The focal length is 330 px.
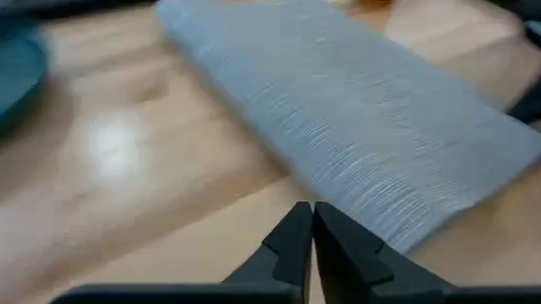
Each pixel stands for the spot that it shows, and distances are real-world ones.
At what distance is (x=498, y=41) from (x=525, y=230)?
29.3 centimetres

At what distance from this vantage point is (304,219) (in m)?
0.088

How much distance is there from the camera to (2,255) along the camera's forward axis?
211 mm

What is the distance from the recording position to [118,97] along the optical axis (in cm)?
31.1

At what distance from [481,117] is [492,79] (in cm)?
9.9

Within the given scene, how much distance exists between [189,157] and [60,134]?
11.3 centimetres

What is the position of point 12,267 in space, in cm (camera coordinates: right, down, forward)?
(-16.0, 7.2, 20.6)

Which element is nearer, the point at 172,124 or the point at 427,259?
the point at 427,259

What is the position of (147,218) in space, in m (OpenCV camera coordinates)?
(-0.086, 0.047, 0.231)

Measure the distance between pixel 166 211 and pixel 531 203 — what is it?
11.13 inches

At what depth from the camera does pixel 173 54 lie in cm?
36.1

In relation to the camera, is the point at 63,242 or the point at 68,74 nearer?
the point at 63,242

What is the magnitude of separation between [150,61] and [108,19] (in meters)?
0.107

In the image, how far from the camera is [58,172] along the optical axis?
9.99 inches

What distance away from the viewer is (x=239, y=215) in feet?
0.772

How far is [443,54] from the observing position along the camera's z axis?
1.275ft

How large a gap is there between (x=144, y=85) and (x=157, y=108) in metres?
0.038

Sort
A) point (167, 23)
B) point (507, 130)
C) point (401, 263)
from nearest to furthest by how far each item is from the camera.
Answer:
point (401, 263), point (507, 130), point (167, 23)

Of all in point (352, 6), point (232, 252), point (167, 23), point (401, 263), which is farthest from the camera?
point (352, 6)

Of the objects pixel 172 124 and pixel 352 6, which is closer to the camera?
pixel 172 124

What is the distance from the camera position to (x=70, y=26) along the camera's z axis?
39.0 centimetres

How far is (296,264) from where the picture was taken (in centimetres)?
6.4

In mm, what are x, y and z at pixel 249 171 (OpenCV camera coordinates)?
(-17, 15, 261)
